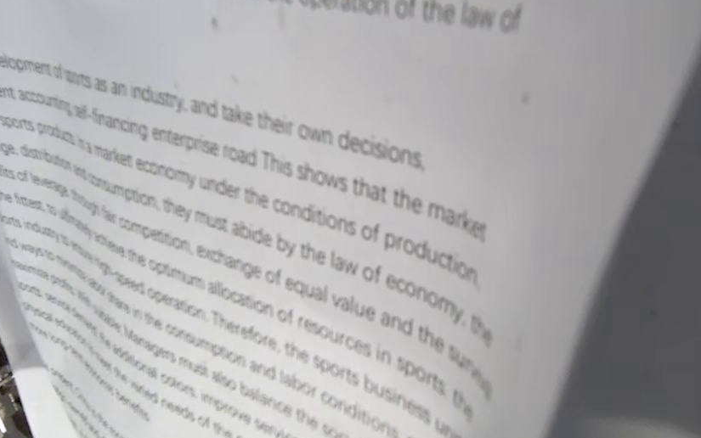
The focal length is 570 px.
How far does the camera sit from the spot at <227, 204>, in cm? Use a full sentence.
In camera coordinates, the spot at <227, 204> has a depth of 11.4 cm.
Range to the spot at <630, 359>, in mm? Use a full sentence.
From the viewpoint of this photo, the spot at <630, 359> is 92 mm away.
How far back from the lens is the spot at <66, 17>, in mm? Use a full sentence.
Measured from the camera, the spot at <66, 17> is 119 mm away.
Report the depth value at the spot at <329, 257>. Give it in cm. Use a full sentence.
In this image, the depth of the spot at <329, 257> is roughly 10.5 cm.
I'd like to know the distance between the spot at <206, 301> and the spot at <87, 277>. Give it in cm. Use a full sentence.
The estimated distance from the spot at <87, 277> to the spot at <206, 301> is 4.0 cm.
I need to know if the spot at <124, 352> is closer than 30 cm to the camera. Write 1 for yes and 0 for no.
1
